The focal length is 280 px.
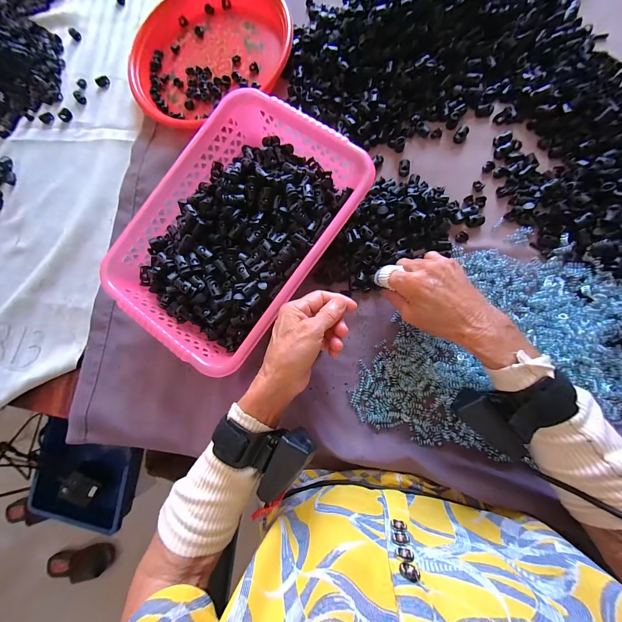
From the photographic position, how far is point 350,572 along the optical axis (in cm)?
20.3

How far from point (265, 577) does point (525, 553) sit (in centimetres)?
21.8

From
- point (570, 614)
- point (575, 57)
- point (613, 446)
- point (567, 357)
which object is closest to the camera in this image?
point (570, 614)

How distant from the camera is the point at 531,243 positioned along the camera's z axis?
346 millimetres

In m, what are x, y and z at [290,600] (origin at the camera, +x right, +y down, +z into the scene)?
(-0.016, 0.219, 0.207)

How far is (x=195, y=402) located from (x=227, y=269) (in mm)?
191

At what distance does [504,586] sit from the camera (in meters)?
0.192

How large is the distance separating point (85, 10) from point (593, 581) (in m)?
0.987

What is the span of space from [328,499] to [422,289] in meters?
0.242

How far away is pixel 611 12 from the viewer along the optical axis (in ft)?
1.251

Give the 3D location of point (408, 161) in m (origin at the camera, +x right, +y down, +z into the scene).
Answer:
(0.133, -0.204, 0.375)

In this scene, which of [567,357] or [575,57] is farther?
[575,57]

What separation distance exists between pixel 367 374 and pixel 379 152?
0.307 m

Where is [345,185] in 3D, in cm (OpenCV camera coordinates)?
(4.4, -16.3, 35.5)

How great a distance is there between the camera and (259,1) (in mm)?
429

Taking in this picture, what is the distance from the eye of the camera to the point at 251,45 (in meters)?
0.427

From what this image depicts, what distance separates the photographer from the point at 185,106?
1.396ft

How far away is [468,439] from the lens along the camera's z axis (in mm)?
322

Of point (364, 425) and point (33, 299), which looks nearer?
point (364, 425)

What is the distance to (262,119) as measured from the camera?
1.175 ft

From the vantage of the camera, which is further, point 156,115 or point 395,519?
point 156,115

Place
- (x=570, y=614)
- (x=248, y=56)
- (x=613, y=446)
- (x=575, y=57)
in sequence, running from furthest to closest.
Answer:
1. (x=248, y=56)
2. (x=575, y=57)
3. (x=613, y=446)
4. (x=570, y=614)

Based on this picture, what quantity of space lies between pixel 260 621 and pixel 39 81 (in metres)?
0.793
